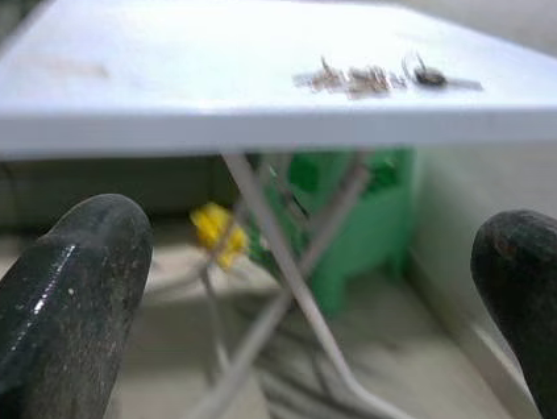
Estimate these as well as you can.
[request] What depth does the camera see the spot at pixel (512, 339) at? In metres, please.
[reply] 0.092 metres
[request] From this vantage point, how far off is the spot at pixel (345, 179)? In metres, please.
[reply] 0.821 metres
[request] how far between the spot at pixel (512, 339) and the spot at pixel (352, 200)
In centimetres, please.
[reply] 74.0 centimetres
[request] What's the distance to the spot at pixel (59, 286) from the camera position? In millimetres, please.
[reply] 68 millimetres
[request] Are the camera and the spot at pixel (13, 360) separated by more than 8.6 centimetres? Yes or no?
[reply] no
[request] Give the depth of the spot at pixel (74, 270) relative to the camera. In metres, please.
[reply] 0.072 metres
